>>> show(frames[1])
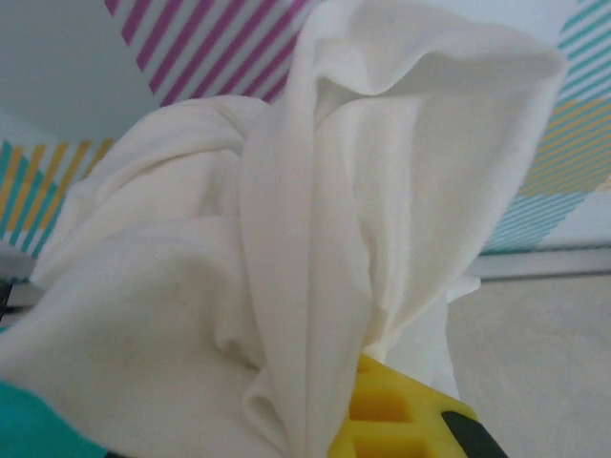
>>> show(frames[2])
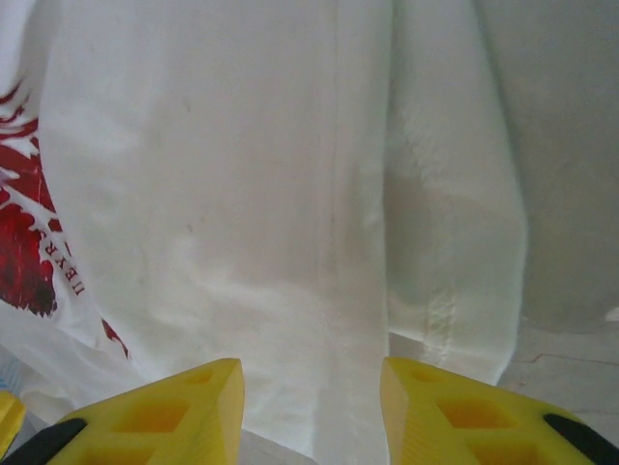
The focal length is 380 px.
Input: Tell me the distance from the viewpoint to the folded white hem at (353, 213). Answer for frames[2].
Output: Roughly 0.108 meters
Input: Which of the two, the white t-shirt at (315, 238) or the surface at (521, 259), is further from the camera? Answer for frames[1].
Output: The surface at (521, 259)
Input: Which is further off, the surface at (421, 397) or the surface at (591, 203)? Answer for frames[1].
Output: The surface at (591, 203)
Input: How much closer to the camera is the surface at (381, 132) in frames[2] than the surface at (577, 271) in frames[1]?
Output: 0.219 meters
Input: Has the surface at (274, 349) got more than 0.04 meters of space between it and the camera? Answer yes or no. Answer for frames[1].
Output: Yes
